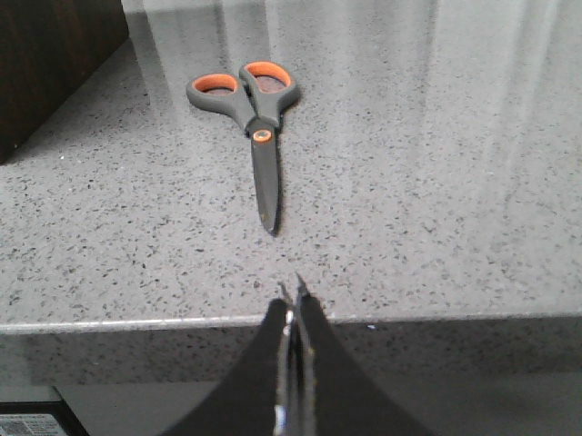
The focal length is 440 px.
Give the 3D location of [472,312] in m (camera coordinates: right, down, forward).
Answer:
(0.065, 0.038, 0.163)

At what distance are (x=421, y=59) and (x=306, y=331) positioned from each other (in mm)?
328

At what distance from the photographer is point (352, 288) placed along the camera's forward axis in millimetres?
176

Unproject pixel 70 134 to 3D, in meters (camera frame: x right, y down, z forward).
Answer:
(-0.148, -0.049, 0.297)

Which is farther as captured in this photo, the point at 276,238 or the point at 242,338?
the point at 276,238

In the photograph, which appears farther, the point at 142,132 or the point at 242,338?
the point at 142,132

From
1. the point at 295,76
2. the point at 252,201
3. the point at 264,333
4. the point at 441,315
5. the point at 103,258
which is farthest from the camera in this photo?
the point at 295,76

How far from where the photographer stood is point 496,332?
16.4 cm

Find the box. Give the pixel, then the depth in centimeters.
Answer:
[45,54], 31.7 centimeters

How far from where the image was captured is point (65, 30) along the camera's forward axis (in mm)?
343

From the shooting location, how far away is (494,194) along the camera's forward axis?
21.8 centimetres

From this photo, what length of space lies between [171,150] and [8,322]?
132mm

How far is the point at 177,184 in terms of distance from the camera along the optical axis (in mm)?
243

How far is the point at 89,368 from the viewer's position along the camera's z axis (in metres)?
0.180

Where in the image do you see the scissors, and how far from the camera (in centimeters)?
(259,119), 28.4 centimeters

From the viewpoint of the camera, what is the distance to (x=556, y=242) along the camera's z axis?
0.620 ft

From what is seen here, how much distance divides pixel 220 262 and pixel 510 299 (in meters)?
0.116

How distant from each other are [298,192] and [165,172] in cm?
8.0

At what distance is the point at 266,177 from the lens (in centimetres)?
23.2
